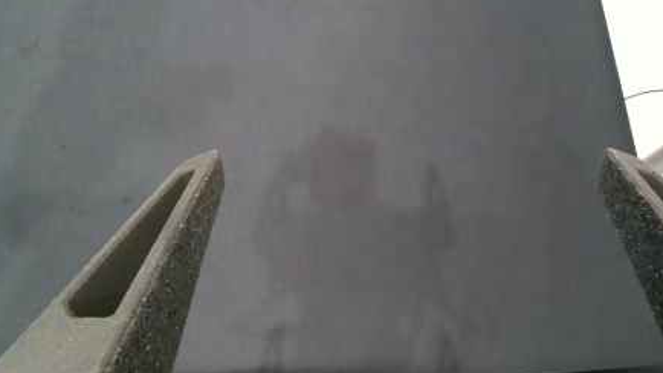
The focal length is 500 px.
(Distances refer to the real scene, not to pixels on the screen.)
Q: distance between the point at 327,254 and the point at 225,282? 6.6 centimeters
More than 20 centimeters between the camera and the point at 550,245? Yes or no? Yes
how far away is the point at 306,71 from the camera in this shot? 37.0 centimeters
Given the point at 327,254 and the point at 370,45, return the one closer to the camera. The point at 327,254
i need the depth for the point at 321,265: 32.0 centimeters
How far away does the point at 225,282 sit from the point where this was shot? 31.4 centimeters
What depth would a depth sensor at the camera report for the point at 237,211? 33.0 centimeters
